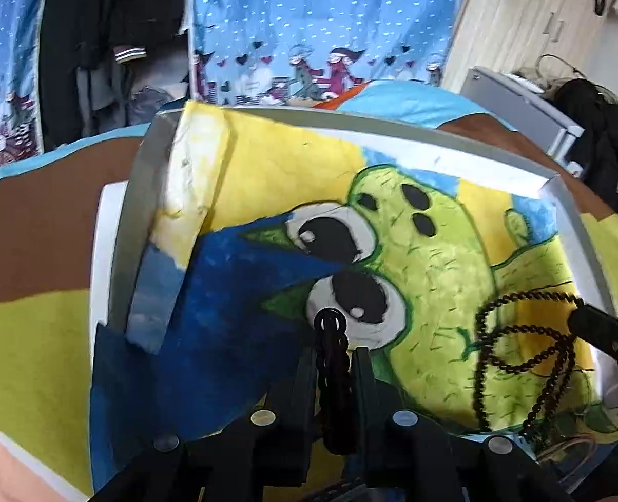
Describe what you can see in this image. A black gripper is over a shallow box lined with a painting of a green cartoon creature with big eyes, with dark beaded strands in it, on a colourful bedspread in a room with blue curtains.
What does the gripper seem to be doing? It seems to be handling dark beaded strands in a shallow box.
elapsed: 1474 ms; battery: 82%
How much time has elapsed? 1474 ms
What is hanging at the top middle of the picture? A light blue patterned curtain
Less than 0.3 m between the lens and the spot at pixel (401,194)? yes
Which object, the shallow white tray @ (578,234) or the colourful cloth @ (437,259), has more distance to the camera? the shallow white tray
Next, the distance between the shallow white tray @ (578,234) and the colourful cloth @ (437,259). 0.18 m
